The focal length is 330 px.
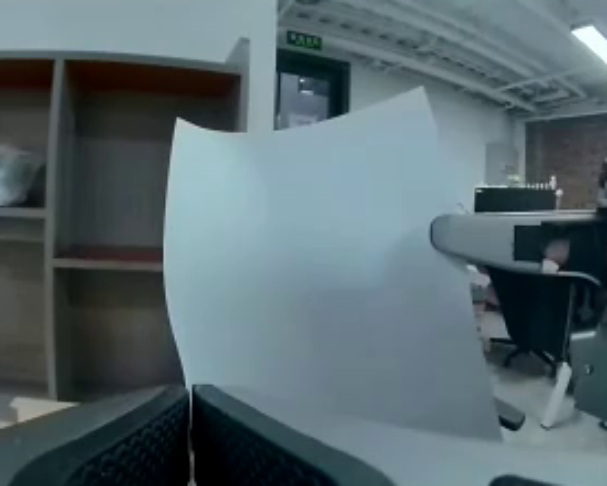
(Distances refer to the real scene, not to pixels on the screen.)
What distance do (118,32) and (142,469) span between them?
24.39 inches

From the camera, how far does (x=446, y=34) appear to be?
2957mm

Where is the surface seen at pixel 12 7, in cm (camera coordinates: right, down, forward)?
(-46.9, -42.0, 34.4)

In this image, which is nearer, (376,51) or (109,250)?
(109,250)

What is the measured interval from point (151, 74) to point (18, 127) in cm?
25.8

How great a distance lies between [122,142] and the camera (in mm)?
475

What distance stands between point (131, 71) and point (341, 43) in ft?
10.719

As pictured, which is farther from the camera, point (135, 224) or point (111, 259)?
point (135, 224)

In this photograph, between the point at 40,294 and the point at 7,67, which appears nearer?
the point at 7,67

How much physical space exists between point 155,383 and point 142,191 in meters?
0.366

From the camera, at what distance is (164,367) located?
0.568m

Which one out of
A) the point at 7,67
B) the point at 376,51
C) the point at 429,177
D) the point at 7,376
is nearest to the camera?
the point at 429,177

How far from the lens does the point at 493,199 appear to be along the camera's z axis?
2.150 meters

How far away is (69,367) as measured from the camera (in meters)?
0.451

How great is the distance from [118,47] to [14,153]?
256 mm

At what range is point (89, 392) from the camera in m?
0.497

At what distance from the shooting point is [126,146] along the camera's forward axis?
47.9cm

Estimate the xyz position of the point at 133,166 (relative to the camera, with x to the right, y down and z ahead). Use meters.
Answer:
(-0.275, -0.128, 0.490)

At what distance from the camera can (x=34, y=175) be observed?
0.374m

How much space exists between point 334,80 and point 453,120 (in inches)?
68.38

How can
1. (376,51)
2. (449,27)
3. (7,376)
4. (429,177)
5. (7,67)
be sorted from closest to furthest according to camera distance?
1. (429,177)
2. (7,67)
3. (7,376)
4. (449,27)
5. (376,51)

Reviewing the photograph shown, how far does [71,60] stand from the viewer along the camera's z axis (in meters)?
0.321

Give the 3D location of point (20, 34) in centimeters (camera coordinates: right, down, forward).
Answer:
(-45.1, -36.5, 36.3)
